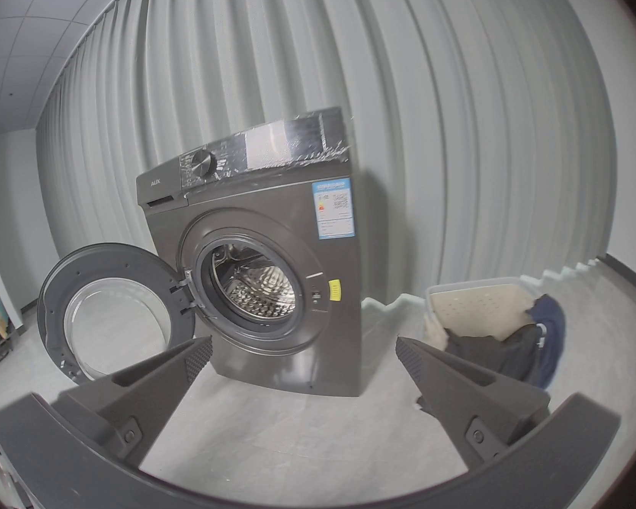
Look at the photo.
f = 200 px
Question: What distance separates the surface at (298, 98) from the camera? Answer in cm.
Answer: Looking through the camera, the surface at (298, 98) is about 72.5 centimetres away.

